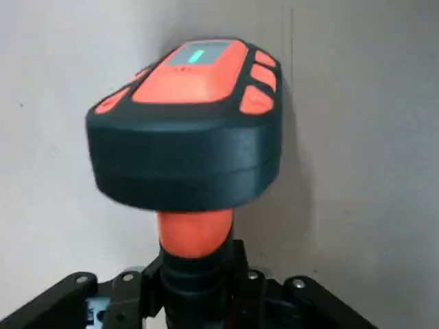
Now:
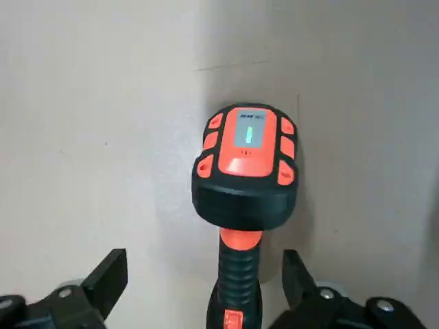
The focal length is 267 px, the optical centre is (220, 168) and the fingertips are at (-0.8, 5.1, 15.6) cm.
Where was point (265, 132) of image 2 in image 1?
[225, 54]
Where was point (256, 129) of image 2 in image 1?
[209, 52]
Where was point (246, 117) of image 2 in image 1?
[199, 45]
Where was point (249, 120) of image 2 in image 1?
[202, 46]
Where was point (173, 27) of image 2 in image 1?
out of view
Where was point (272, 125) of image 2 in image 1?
[239, 51]
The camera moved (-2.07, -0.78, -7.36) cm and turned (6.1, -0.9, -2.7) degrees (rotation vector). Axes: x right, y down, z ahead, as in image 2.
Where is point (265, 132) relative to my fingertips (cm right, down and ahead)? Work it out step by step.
Match in image 1: (225, 54)
Lens distortion: small
Without the rotation = (225, 54) rotated by (-6.1, 0.9, 2.7) degrees = (233, 87)
Parallax in y = 87 - 132 = -45 px
Pixels from centre = 87 - 168 = -81 px
Depth = (focal length · move down - pixels from centre · move ahead) / parallax = (267 · (-0.78) - (-81) · (-7.36)) / (-45) = (-208.26 - 596.16) / (-45) = -804.42 / (-45) = 17.9 cm
Right of the camera = (x - centre x) · depth / focal length = (265 - 220) · 17.9 / 267 = 3.0 cm
Down from the camera = (y - centre y) · depth / focal length = (132 - 168) · 17.9 / 267 = -2.4 cm
Offset = (right, down, depth) - fingertips = (3.0, -2.4, 17.9) - (-0.8, 5.1, 15.6) = (3.8, -7.5, 2.3) cm
Would closing now pinch that exact spot? no
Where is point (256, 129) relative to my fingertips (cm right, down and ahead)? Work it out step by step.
Match in image 1: (209, 52)
Lens distortion: small
Without the rotation = (209, 52) rotated by (-6.1, 0.9, 2.7) degrees = (218, 84)
Parallax in y = 84 - 129 = -45 px
Pixels from centre = 84 - 168 = -84 px
Depth = (focal length · move down - pixels from centre · move ahead) / parallax = (267 · (-0.78) - (-84) · (-7.36)) / (-45) = (-208.26 - 618.24) / (-45) = -826.5 / (-45) = 18.4 cm
Right of the camera = (x - centre x) · depth / focal length = (256 - 220) · 18.4 / 267 = 2.5 cm
Down from the camera = (y - centre y) · depth / focal length = (129 - 168) · 18.4 / 267 = -2.7 cm
Offset = (right, down, depth) - fingertips = (2.5, -2.7, 18.4) - (-0.8, 5.1, 15.6) = (3.3, -7.8, 2.8) cm
Would closing now pinch that exact spot? no
